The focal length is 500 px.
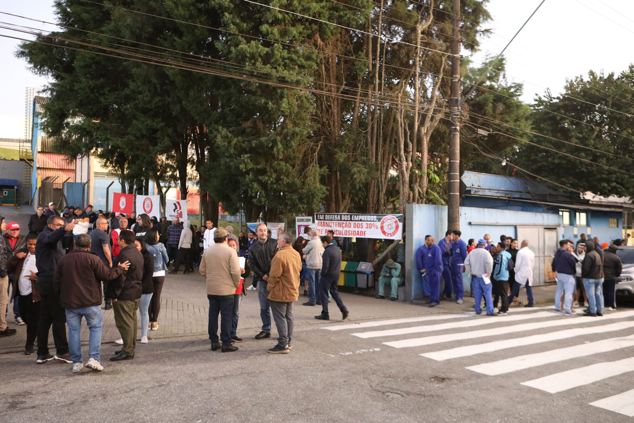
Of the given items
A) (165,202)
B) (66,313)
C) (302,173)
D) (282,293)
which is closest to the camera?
(66,313)

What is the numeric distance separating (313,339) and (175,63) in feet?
36.8

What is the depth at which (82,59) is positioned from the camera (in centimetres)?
1971

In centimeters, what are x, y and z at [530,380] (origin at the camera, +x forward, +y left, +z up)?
(650, -275, -218)

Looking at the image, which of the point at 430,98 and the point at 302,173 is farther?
the point at 430,98

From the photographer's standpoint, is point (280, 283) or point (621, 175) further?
point (621, 175)

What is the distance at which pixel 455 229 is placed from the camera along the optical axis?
561 inches

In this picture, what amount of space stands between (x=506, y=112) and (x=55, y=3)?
2057 cm

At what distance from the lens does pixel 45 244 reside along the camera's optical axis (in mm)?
7307

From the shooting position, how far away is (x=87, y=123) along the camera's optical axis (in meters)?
19.5

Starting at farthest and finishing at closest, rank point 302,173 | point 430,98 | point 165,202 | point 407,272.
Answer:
point 165,202, point 430,98, point 302,173, point 407,272

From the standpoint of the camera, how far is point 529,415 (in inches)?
207

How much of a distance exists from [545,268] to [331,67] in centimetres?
1052

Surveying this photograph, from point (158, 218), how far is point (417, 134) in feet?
35.2

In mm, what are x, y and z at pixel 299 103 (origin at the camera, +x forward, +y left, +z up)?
(15936, 564, 3411)

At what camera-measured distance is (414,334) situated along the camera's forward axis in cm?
944

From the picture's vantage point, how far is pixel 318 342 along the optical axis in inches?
335

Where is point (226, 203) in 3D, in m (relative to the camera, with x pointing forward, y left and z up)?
(17.02, 3.04, 0.26)

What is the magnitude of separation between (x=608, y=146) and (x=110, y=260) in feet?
79.7

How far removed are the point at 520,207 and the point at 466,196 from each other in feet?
12.0

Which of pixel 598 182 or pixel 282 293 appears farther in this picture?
pixel 598 182

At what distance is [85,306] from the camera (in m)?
6.45

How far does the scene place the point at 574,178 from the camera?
83.1 ft
